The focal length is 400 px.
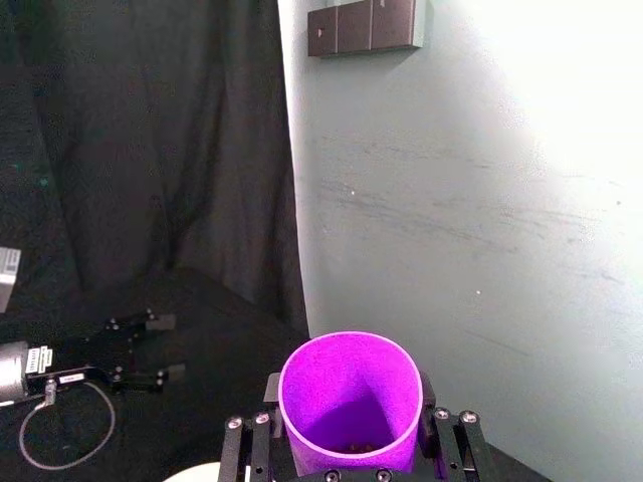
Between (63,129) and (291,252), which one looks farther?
(291,252)

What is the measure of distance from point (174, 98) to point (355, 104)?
0.382 metres

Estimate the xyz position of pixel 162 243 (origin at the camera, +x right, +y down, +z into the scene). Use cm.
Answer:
(-36.5, 0.4, 90.9)

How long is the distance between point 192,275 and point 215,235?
12.7cm

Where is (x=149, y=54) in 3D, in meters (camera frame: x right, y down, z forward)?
(-0.339, -0.369, 0.774)

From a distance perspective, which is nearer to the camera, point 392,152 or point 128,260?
point 392,152

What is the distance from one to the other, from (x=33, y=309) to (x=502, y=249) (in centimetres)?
89.4

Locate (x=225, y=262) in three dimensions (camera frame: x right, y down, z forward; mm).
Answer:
(-242, 53, 1004)

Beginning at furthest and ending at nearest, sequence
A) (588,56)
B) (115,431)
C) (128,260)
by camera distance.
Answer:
(128,260) > (588,56) > (115,431)

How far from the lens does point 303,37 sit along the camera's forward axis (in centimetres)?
90.1

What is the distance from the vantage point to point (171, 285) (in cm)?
84.8

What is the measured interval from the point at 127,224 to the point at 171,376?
51.7cm

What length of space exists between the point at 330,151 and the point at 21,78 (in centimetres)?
59.8

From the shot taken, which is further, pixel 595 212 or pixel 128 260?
pixel 128 260

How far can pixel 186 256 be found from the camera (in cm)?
95.8

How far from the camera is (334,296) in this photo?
3.416 feet

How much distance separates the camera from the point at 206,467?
34.4cm

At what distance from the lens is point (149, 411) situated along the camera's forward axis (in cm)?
51.5

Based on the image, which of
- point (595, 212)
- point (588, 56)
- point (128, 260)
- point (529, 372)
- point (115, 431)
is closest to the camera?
point (115, 431)

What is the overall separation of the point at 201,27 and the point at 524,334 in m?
0.867

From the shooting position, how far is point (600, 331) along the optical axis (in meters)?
0.616

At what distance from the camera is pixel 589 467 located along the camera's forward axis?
678 mm

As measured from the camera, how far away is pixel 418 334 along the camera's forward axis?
87.2 centimetres
